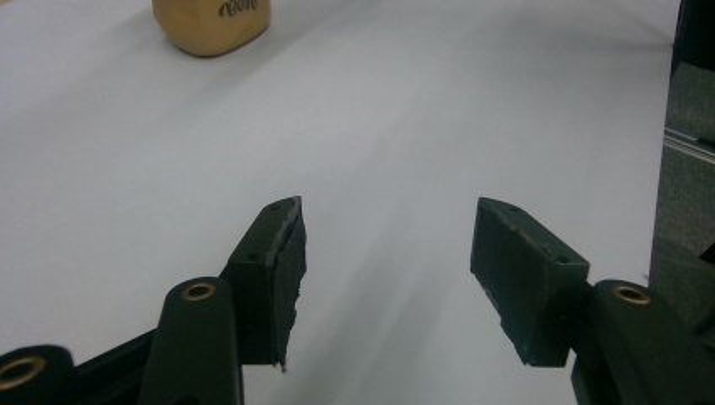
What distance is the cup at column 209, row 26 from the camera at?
25.1 cm
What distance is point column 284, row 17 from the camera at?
30.9 cm
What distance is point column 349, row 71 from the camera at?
27.3 cm
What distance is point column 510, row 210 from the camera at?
9.3 cm
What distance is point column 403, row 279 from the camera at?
18.6 cm
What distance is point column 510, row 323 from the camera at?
8.4 cm
